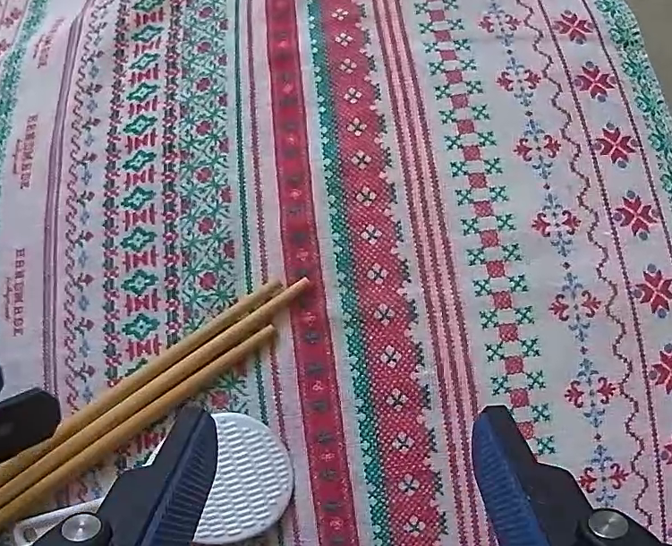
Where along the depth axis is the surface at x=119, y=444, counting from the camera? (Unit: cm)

19.6

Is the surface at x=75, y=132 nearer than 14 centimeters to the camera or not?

No

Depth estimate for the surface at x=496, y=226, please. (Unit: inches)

7.5

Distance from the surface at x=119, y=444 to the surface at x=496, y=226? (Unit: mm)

165

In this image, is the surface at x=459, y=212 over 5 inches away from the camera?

Yes

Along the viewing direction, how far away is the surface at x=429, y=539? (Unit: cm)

17.1

